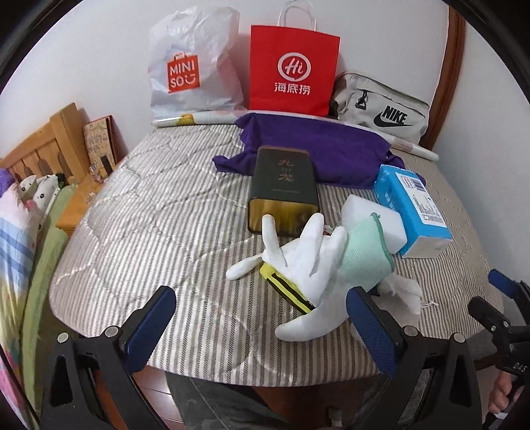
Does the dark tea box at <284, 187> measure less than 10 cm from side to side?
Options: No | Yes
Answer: Yes
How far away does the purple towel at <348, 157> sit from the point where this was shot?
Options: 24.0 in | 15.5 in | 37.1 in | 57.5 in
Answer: 15.5 in
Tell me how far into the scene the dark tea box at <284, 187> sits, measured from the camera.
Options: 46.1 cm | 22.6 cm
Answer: 22.6 cm
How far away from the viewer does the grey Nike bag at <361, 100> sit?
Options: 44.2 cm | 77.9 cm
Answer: 44.2 cm
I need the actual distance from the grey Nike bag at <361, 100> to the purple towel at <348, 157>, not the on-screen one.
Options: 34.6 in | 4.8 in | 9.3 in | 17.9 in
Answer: 9.3 in
